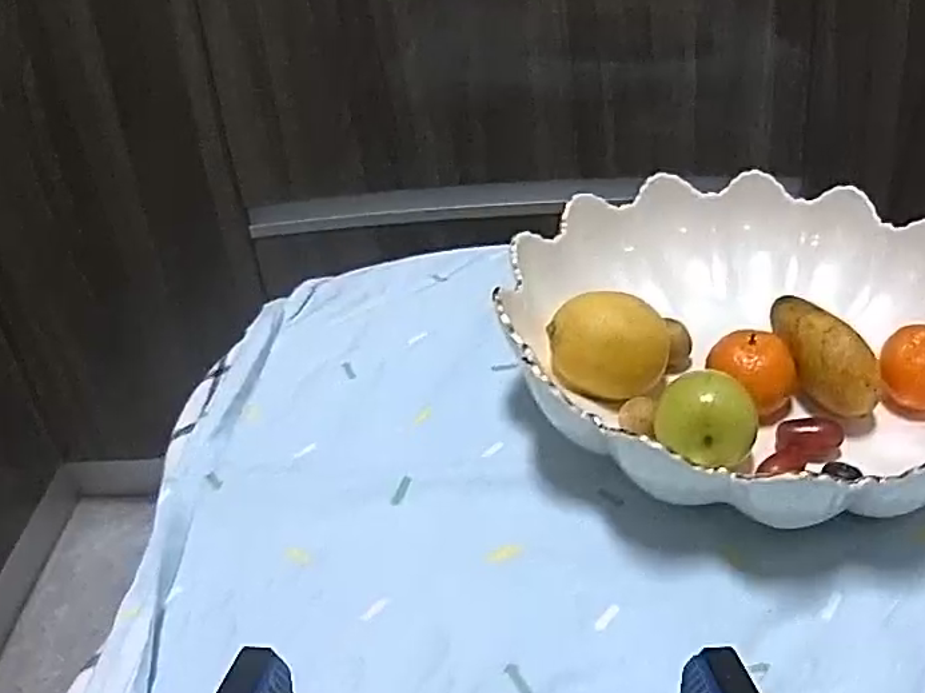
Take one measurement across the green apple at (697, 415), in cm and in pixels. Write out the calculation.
Physical size ≈ 4.8 cm
Opposite edges: (655, 404), (757, 432)
Size in the image = √((757 − 655)² + (432 − 404)²) = 106 px
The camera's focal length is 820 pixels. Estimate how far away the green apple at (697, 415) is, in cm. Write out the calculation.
Depth = focal length × physical size ÷ size in the image = 820 × 4.8 ÷ 106 = 37.1 cm
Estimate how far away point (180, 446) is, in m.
0.430
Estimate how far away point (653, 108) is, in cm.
72.2
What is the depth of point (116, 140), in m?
0.755
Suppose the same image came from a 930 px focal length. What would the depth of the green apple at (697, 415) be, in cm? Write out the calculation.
Depth = focal length × physical size ÷ size in the image = 930 × 4.8 ÷ 106 = 42.1 cm
